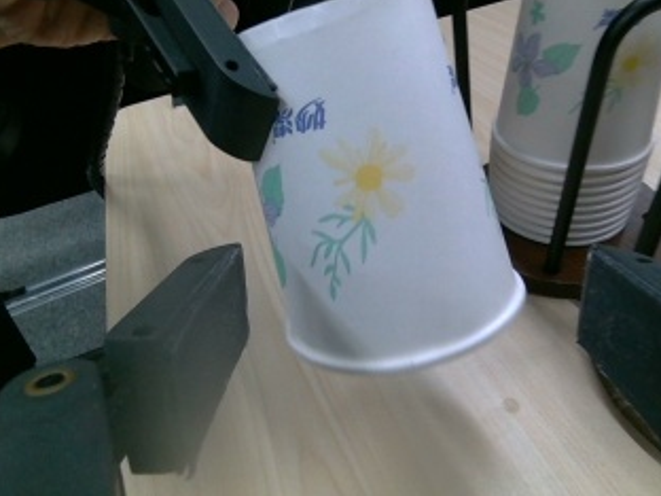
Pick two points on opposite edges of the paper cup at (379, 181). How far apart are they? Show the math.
True size: about 5.2 cm
Edge pixels: (268, 217), (476, 150)
Size in pixels = sqrt((476 - 268)^2 + (217 - 150)^2) = 219 px
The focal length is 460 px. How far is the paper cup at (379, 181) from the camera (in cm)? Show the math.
Depth = focal length * true size / size in pixels = 460 * 5.2 / 219 = 10.9 cm
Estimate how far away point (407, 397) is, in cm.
18.7
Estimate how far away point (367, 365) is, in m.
0.107
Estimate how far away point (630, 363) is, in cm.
8.2
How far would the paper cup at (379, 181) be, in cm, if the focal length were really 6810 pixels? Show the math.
Depth = focal length * true size / size in pixels = 6810 * 5.2 / 219 = 161.7 cm
